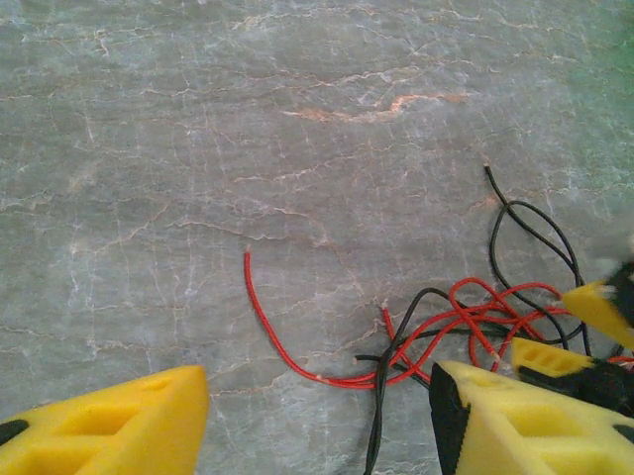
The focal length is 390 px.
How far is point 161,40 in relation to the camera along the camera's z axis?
28.1 centimetres

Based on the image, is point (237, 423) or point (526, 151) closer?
point (237, 423)

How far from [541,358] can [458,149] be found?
0.185 m

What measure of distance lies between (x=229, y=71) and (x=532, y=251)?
281mm

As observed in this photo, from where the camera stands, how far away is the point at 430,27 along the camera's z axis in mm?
366

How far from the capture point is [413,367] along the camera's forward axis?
255mm

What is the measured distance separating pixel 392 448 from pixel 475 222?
180 mm

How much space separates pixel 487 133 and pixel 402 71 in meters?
0.094

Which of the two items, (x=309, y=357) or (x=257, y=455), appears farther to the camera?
(x=309, y=357)

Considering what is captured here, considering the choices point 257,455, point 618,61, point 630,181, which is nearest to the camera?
point 257,455

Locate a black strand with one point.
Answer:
[377,417]

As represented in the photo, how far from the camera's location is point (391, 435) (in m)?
0.245

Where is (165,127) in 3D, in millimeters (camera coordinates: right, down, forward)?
(-99, -75, 262)

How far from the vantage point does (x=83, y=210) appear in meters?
0.232

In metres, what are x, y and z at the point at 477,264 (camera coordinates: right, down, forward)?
(0.129, 0.020, 0.302)

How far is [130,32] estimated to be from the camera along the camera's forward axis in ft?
0.903

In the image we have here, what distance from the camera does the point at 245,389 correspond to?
228mm

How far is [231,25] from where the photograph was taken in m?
0.302
